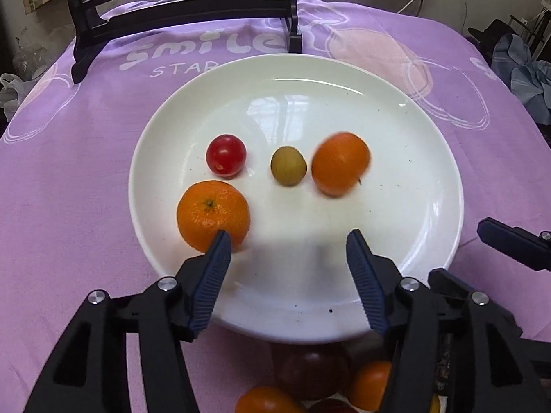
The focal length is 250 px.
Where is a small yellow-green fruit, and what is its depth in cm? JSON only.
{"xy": [289, 166], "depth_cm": 17.6}
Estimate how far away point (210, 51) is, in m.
0.29
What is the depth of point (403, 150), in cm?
21.5
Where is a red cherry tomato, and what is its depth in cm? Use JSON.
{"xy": [226, 154], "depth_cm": 17.1}
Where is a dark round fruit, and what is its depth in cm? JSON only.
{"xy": [312, 375], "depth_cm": 9.5}
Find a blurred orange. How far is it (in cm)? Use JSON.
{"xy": [340, 164], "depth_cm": 16.3}
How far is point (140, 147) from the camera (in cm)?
16.5
